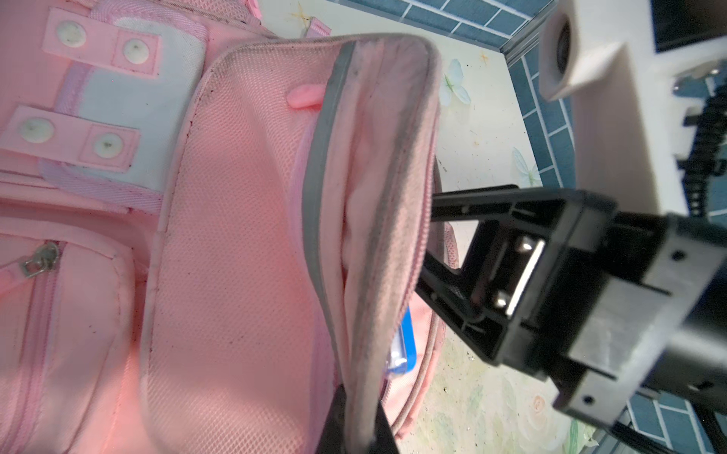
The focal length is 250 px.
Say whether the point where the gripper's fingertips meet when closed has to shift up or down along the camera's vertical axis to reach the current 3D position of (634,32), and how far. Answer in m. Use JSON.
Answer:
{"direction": "up", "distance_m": 0.111}

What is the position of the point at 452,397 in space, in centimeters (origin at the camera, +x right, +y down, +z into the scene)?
(12.6, 17.8, 32.4)

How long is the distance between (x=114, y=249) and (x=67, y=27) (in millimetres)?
162

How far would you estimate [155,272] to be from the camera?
155 mm

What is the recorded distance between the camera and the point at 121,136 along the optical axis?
0.570 feet

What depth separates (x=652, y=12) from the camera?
0.076 meters

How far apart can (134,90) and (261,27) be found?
0.386 ft

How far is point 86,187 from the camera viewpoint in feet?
0.534

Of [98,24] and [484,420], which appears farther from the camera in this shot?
[484,420]

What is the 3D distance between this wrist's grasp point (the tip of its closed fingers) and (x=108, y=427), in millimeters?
149

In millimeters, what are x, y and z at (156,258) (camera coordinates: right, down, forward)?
(-121, 6, 157)

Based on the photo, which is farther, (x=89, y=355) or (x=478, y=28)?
(x=478, y=28)

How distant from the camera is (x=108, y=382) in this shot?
143mm

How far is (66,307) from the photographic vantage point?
0.141m

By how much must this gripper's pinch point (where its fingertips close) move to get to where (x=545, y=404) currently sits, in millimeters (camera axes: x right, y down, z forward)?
(309, 183, 314)

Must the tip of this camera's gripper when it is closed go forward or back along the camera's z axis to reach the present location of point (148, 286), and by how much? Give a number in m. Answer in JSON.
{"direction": "forward", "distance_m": 0.060}

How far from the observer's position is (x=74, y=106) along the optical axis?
6.81 inches

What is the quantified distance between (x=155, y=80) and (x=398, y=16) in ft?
1.335

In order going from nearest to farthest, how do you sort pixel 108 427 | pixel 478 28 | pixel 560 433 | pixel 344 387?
pixel 344 387
pixel 108 427
pixel 560 433
pixel 478 28

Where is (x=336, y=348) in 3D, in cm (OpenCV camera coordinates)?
(-0.6, 3.4, 9.1)

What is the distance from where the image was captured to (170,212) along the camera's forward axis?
16.3 centimetres

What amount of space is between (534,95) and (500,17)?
167mm

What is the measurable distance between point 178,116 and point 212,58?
0.055 m

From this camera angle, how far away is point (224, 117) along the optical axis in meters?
0.176

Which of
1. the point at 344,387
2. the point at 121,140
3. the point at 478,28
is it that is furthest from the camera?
the point at 478,28

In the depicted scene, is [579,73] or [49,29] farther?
[49,29]

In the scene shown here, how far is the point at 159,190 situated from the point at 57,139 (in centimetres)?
6.9
